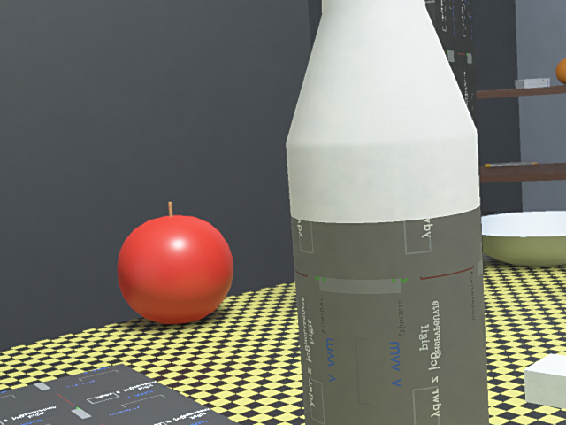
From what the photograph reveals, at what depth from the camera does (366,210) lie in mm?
262

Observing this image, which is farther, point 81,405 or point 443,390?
point 81,405

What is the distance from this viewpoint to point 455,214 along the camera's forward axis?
0.267 m

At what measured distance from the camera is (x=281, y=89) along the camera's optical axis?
3.753 ft

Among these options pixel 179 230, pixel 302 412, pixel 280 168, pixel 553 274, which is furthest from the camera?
pixel 280 168

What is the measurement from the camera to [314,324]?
0.279 meters

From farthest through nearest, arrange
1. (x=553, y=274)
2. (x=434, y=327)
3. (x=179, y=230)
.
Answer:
(x=553, y=274) > (x=179, y=230) > (x=434, y=327)

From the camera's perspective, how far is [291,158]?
11.03 inches

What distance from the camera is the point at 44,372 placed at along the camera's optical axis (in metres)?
0.540

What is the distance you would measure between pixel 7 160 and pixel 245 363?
0.495m

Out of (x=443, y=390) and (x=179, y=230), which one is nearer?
(x=443, y=390)

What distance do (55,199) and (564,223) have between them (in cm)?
51.6

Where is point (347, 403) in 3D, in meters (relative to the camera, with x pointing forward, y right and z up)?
(0.273, 0.019, -0.057)

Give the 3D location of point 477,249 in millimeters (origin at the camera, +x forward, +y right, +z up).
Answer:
(277, 59, -11)

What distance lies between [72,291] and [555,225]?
0.506m

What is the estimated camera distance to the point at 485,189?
16.012 feet

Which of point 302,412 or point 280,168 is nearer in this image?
point 302,412

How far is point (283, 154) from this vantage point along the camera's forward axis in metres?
1.152

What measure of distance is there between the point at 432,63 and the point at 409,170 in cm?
3.4

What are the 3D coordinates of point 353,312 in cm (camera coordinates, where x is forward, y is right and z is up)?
(26.8, 2.1, -2.9)

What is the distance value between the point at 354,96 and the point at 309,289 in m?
0.060

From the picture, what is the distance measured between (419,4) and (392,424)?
0.413 feet

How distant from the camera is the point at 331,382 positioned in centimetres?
27.6
